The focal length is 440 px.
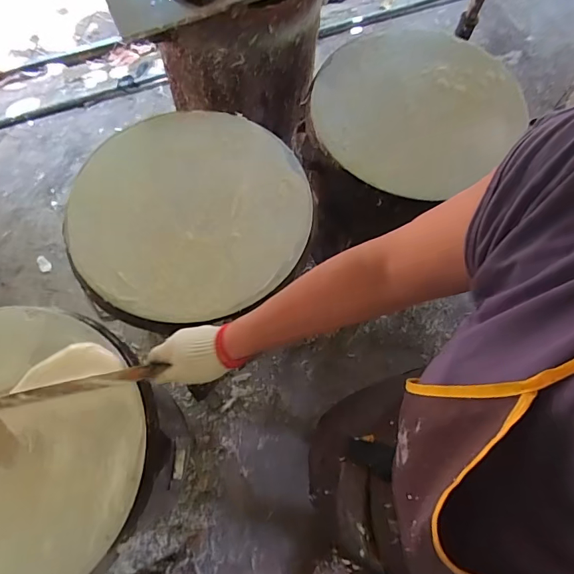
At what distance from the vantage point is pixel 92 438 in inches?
22.65

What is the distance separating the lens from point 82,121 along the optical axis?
177.5 centimetres

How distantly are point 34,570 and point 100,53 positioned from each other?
2.143m

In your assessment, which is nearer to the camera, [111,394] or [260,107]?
[111,394]

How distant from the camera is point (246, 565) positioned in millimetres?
1247

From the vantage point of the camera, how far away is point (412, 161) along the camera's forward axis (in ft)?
2.474

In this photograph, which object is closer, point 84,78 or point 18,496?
point 18,496

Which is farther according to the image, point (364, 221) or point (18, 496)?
point (364, 221)

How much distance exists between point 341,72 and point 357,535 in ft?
2.521

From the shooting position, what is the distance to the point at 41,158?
173.1 centimetres

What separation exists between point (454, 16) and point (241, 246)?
2.248 m

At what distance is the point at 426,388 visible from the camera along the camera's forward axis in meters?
0.325

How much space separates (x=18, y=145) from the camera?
5.648 feet

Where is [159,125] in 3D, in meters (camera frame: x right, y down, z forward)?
(-0.222, -0.280, 0.757)

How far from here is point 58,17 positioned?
2176 millimetres

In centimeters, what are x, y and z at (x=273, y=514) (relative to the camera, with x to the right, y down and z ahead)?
(-4.1, 67.7, 129.5)

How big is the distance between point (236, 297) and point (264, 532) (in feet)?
3.065

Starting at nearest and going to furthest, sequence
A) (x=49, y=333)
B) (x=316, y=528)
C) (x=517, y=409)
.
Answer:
1. (x=517, y=409)
2. (x=49, y=333)
3. (x=316, y=528)

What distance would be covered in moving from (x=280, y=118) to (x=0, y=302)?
1196 millimetres

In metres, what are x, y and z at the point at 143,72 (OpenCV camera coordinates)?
(-0.609, -0.912, 1.853)

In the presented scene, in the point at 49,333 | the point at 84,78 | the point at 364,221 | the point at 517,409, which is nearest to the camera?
the point at 517,409

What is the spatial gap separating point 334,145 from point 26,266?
128.1cm

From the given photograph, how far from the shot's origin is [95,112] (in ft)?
5.911
